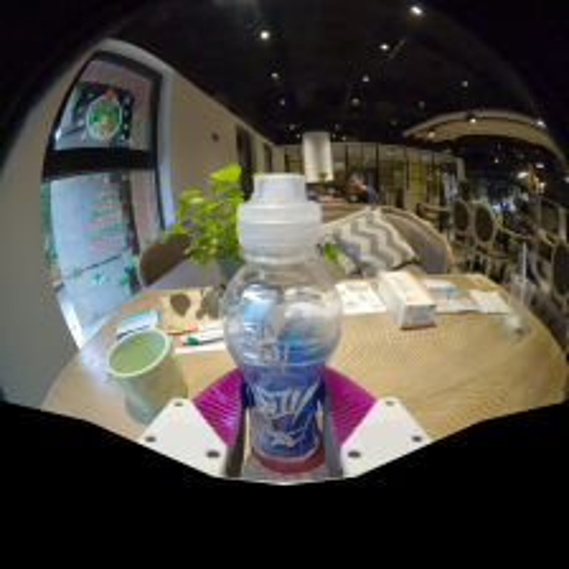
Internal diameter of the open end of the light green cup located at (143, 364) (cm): 9.2 cm
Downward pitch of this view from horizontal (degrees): 25 deg
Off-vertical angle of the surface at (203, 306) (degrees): 64 deg
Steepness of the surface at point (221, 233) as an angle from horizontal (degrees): 62 deg
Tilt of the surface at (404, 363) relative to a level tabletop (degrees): 0 deg
